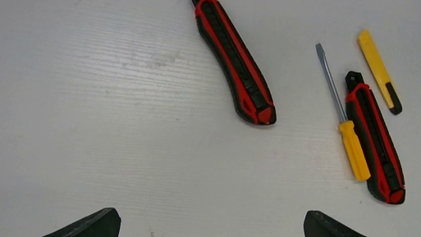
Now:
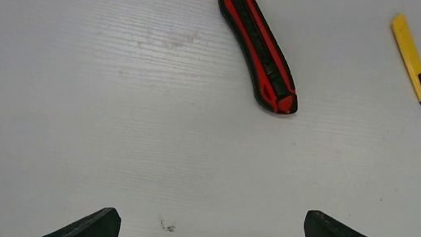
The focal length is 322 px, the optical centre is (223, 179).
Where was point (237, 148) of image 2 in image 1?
[221, 159]
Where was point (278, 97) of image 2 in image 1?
[257, 110]
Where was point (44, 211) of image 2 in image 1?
[35, 229]
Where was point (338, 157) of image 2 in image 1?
[317, 163]
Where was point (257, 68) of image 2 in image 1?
[236, 83]
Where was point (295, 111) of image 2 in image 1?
[274, 121]
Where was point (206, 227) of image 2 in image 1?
out of view
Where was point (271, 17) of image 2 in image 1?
[247, 36]
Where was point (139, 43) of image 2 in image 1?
[124, 65]
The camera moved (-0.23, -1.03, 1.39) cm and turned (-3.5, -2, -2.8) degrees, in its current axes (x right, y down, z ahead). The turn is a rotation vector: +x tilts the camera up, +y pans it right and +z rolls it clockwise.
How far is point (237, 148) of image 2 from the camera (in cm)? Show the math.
In image 1: (221, 159)
Lens distortion: small
Corrected for the turn = (221, 159) rotated by (3.5, 2, 2.8) degrees = (234, 139)
Shift in y = 139 - 148 = -9 px, too small to triangulate
Estimated depth ≈ 33.1 cm
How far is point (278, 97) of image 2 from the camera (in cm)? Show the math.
In image 1: (257, 110)
Lens distortion: small
Corrected for the turn = (257, 110) rotated by (3.5, 2, 2.8) degrees = (273, 91)
Shift in y = 91 - 97 = -6 px, too small to triangulate
Estimated depth ≈ 31.2 cm
